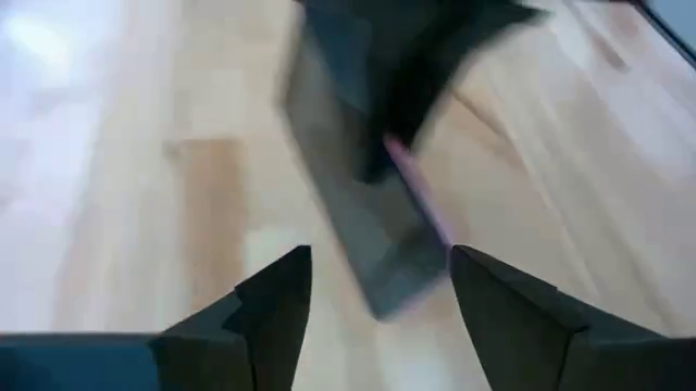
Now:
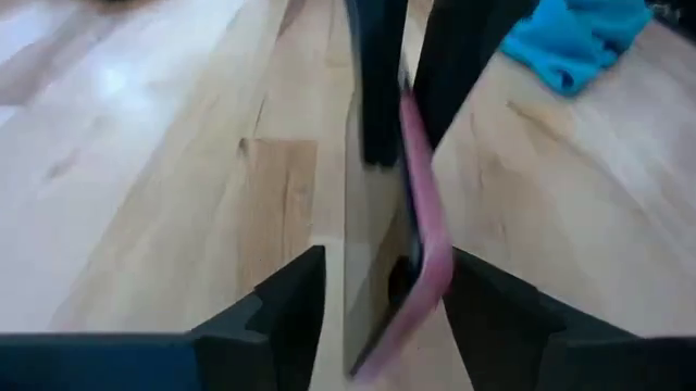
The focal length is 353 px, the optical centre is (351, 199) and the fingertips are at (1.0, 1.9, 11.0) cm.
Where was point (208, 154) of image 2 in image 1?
[137, 164]
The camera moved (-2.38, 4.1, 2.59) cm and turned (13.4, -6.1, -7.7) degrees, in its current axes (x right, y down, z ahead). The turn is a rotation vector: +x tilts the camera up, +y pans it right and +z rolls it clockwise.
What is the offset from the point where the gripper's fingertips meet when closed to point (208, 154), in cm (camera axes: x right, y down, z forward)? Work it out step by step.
Same point in image 1: (137, 164)
Lens distortion: small
Without the rotation = (137, 164) rotated by (-13.4, 6.1, 7.7) degrees = (187, 222)
Parallax in y = 222 − 154 = 68 px
Pixels from centre = 222 − 199 = 23 px
Depth = (focal length × move down − pixels from centre × move ahead) / parallax = (353 × 4.1 − 23 × 2.59) / 68 = (1447.3 − 59.57) / 68 = 1387.73 / 68 = 20.4 cm
Right of the camera = (x − centre x) × depth / focal length = (208 − 351) × 20.4 / 353 = -8.3 cm
Down from the camera = (y − centre y) × depth / focal length = (154 − 199) × 20.4 / 353 = -2.6 cm
From the fingertips = (right, down, depth) − fingertips = (-8.3, -2.6, 20.4) − (1.0, 1.9, 11.0) = (-9.3, -4.5, 9.4) cm
Between the fingers? no
